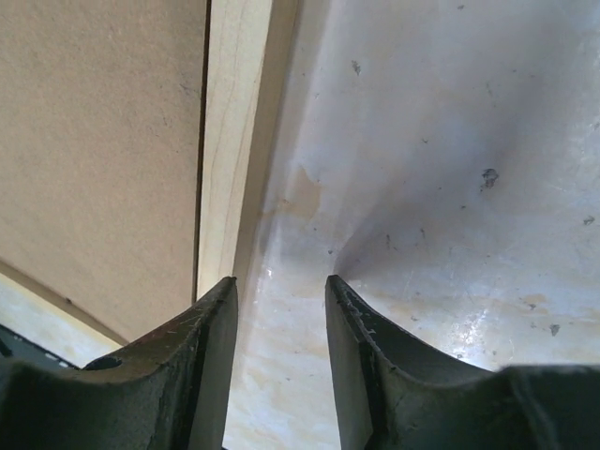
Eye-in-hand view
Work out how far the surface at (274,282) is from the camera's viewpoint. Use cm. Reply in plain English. Along the camera's viewing axis, the surface at (274,282) is 16.9 cm out.
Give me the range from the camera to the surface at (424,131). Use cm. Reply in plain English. The range from the camera to the surface at (424,131) is 10.4 cm.
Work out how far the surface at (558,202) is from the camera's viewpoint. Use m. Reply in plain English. The range from the camera to the surface at (558,202) is 0.101 m.
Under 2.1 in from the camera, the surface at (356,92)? no
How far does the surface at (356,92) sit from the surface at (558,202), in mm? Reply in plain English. The distance separating the surface at (558,202) and the surface at (356,92) is roughly 57 mm.
